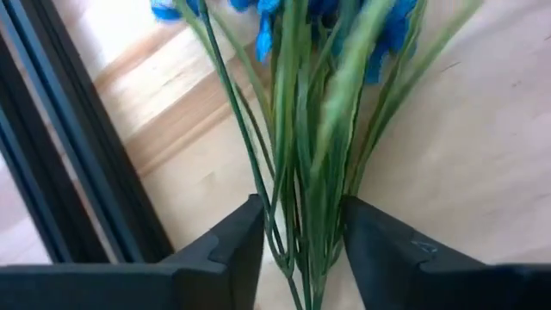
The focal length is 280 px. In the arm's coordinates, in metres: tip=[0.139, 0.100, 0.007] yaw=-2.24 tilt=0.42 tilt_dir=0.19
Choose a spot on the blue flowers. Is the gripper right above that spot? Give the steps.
Blue flowers: at (301, 155)
Spot straight below the gripper: (303, 206)
Offset right in the image ≈ 0.001 m
Offset up in the image ≈ 0.020 m
Image right, in the arm's axes = (cos(yaw), sin(yaw)) = (cos(-2.24), sin(-2.24)) = (-0.620, -0.784)
Image up, in the arm's axes = (-sin(yaw), cos(yaw)) = (0.784, -0.620)
Move = offset right × image right + offset up × image up = 0.001 × (-0.620, -0.784) + 0.020 × (0.784, -0.620) = (0.015, -0.013) m
Goal = tip + move = (0.139, 0.100) + (0.015, -0.013) = (0.154, 0.087) m
Distance to move = √(0.015² + (-0.013)²) = 0.01985 m
Lined up (within 0.02 m)? 0.01985 < 0.02, so yes
